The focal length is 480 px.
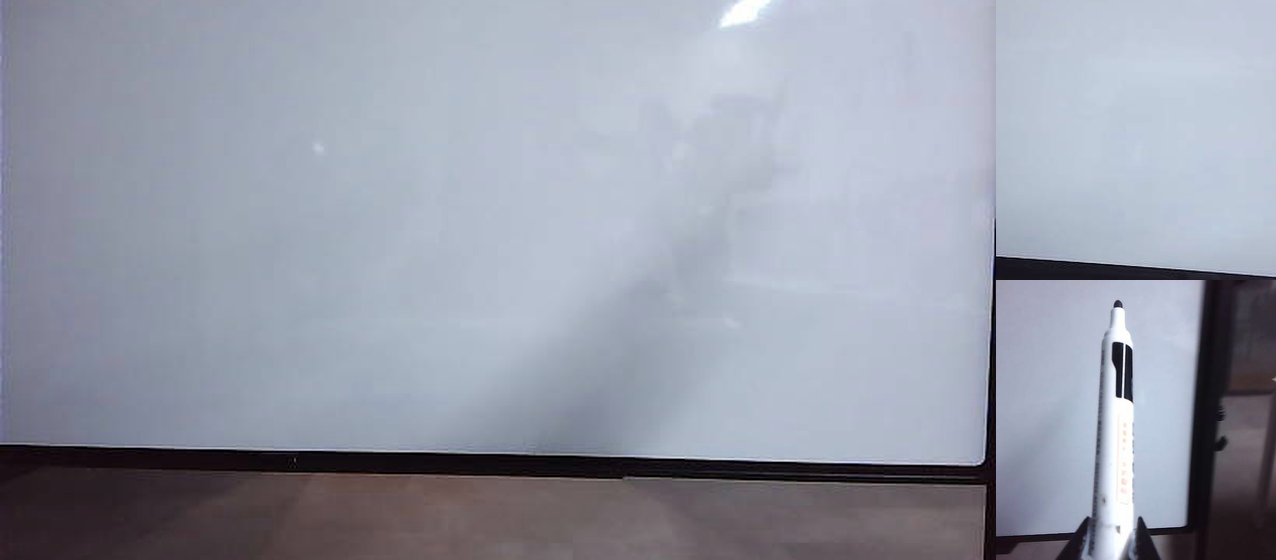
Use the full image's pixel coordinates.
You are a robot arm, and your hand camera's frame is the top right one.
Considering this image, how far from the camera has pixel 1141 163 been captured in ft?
1.372

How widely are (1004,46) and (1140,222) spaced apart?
0.193m

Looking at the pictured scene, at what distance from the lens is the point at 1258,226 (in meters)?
0.444

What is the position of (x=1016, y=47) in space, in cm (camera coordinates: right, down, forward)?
(-9.4, -7.3, 38.1)

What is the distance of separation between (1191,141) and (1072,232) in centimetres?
13.9

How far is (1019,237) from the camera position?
447 mm

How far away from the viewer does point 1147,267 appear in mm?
458

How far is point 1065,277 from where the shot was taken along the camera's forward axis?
448 millimetres

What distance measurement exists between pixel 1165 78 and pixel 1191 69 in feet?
0.070

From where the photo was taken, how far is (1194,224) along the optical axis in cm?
44.1

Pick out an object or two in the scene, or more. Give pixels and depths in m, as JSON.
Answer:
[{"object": "whiteboard", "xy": [1088, 84], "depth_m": 0.391}]

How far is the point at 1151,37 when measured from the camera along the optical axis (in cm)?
37.6

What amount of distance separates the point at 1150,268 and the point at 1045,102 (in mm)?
187

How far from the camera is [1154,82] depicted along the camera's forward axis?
390 mm

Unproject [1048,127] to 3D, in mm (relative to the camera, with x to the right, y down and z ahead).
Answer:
(-73, -10, 406)
